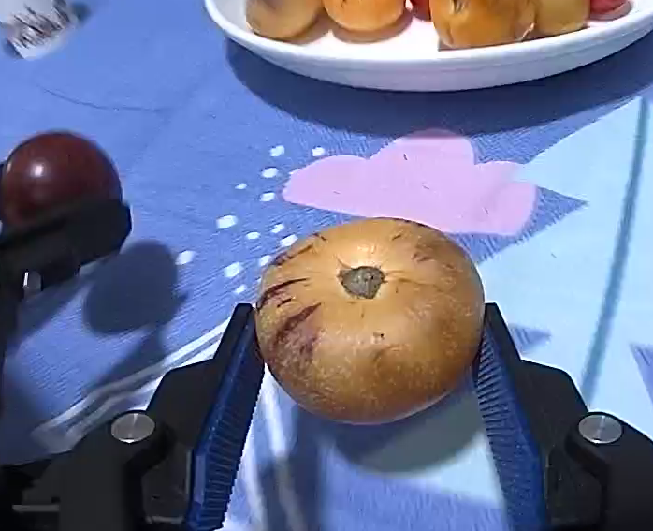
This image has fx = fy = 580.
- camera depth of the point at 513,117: 20.9 cm
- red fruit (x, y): 58,172
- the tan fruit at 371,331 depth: 10.8 cm
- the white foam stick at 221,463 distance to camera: No white foam stick visible
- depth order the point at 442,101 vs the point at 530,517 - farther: The point at 442,101
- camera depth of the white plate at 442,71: 18.6 cm
